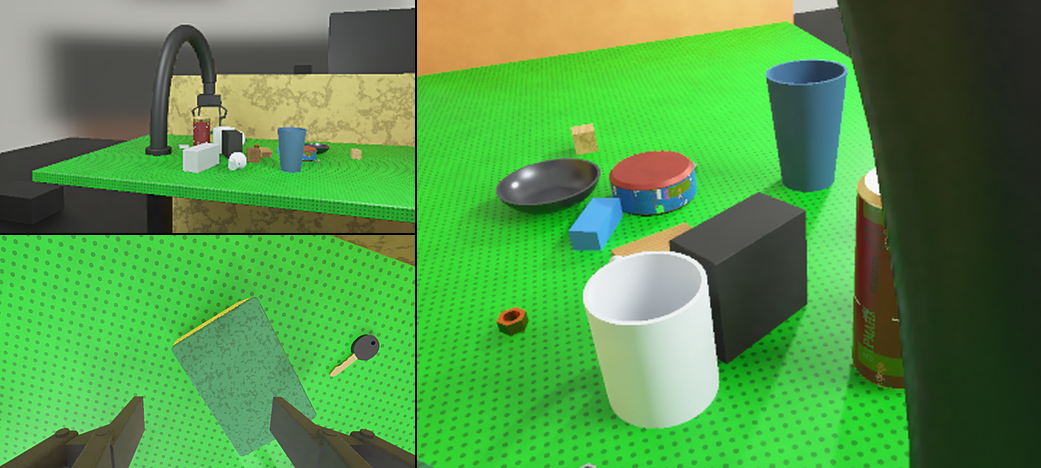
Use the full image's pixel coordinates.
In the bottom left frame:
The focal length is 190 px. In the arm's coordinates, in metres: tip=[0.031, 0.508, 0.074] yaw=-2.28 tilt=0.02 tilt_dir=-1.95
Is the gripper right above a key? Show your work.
Key: at (358, 352)
Spot straight below the gripper: (205, 399)
Offset right in the picture ≈ 0.140 m
Offset up in the picture ≈ 0.028 m
Picture right, in the arm's axes = (cos(yaw), sin(yaw)) = (cos(-2.28), sin(-2.28)) = (-0.651, -0.759)
Picture up, in the arm's axes = (-sin(yaw), cos(yaw)) = (0.759, -0.651)
Move = offset right × picture right + offset up × picture up = 0.140 × (-0.651, -0.759) + 0.028 × (0.759, -0.651) = (-0.070, -0.124) m
New position = tip + move = (0.031, 0.508) + (-0.070, -0.124) = (-0.039, 0.384) m
Distance to move = √((-0.070)² + (-0.124)²) = 0.142 m
Lined up (within 0.02 m)? 0.142 ≥ 0.02, so no
